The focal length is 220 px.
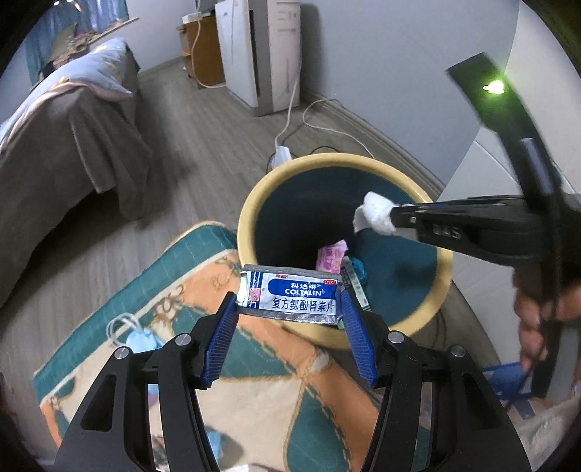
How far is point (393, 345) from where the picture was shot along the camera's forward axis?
6.9cm

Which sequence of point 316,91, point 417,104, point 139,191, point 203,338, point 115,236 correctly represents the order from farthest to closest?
point 316,91 > point 139,191 > point 115,236 > point 417,104 > point 203,338

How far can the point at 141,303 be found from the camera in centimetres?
21.1

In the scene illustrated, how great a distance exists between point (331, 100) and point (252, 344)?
3.011 ft

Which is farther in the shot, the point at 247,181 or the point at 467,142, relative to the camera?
the point at 247,181

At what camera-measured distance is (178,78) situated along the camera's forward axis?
134.3 cm

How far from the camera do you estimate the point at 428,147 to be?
1.751 ft

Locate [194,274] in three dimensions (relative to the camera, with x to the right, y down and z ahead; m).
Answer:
(-0.110, 0.039, 0.235)

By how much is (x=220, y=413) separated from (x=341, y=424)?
4.69 inches

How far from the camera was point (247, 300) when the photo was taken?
0.366 ft

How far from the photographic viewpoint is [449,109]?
40.1 cm

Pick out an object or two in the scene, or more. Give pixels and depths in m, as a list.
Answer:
- pink wrapper [331, 255]: 0.385 m
- blue face mask [140, 336]: 0.192 m
- yellow-rimmed teal bin [251, 203]: 0.254 m
- white appliance [261, 55]: 0.619 m
- tissue [374, 217]: 0.208 m

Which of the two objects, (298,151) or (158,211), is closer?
(158,211)

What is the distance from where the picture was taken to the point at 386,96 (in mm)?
559

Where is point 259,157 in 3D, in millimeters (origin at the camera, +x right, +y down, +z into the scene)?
(-106, -272, 699)

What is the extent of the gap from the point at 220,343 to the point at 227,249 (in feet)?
0.62

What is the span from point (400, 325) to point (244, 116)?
969 millimetres

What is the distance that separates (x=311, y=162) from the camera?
11.69 inches
